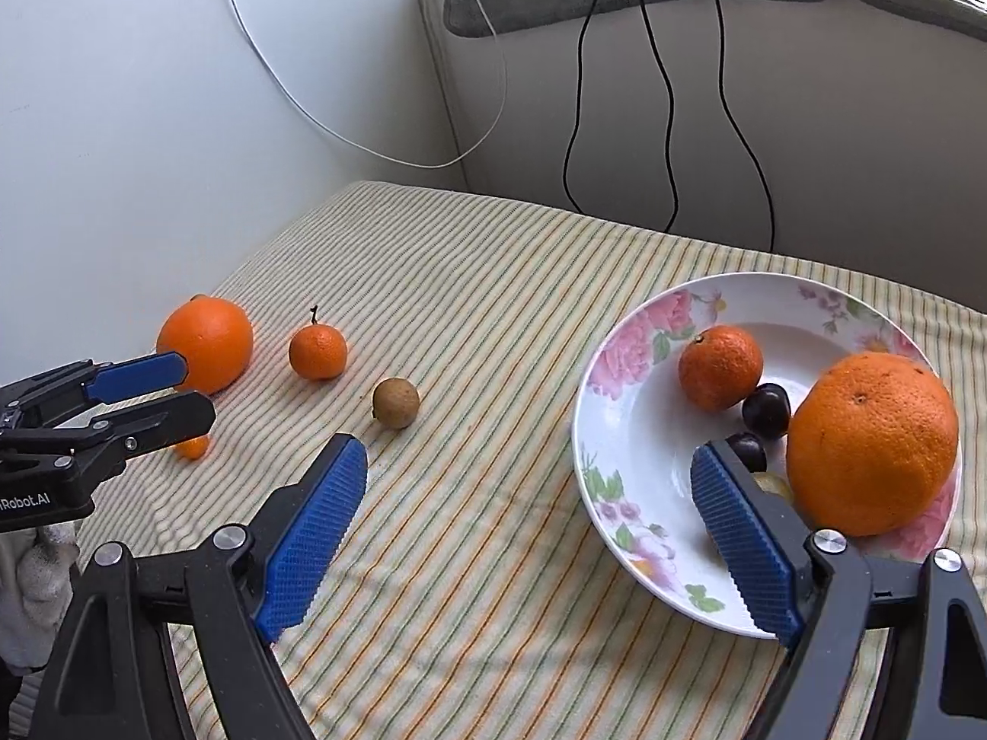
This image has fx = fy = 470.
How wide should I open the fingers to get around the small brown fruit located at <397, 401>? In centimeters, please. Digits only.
2.4
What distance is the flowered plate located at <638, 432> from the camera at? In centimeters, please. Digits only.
19.3
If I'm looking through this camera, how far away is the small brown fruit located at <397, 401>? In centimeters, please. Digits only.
22.5
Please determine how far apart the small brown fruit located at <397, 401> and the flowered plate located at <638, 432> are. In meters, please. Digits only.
0.116
